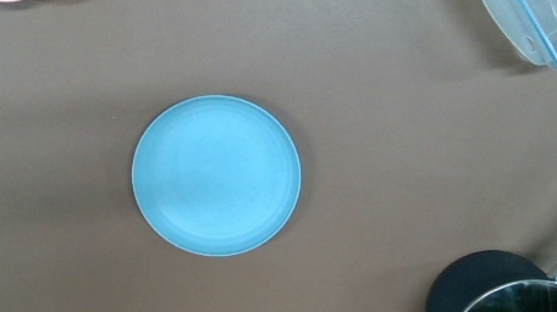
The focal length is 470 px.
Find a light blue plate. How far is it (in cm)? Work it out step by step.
Location: (216, 163)
Endpoints: (132, 175), (299, 175)
Apparent size = 299 - 132 = 167 px
Actual size ≈ 20.3 cm
Depth = focal length · actual size / apparent size = 470 · 20.3 / 167 = 57.1 cm
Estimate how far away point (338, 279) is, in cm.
61.9
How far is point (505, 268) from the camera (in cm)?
56.0
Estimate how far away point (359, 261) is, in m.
0.61
